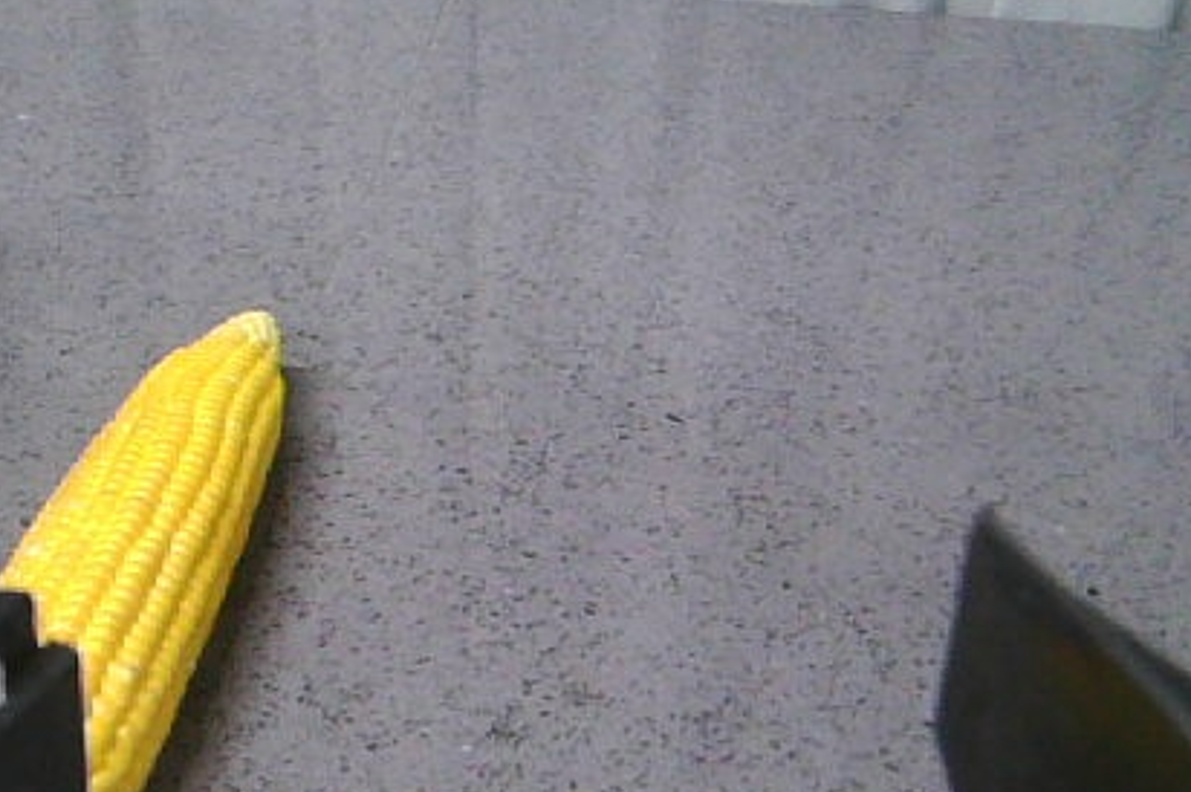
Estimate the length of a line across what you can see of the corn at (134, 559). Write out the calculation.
Actual size ≈ 4.8 cm
Endpoints: (38, 518), (224, 597)
Apparent size = √((224 - 38)² + (597 - 518)²) = 202 px
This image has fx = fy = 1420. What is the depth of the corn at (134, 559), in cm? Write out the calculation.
Depth = focal length × actual size / apparent size = 1420 × 4.8 / 202 = 33.7 cm
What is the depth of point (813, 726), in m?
0.35
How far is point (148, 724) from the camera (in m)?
0.31
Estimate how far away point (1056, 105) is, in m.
0.65
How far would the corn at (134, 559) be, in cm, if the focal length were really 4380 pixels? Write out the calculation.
Depth = focal length × actual size / apparent size = 4380 × 4.8 / 202 = 104.1 cm
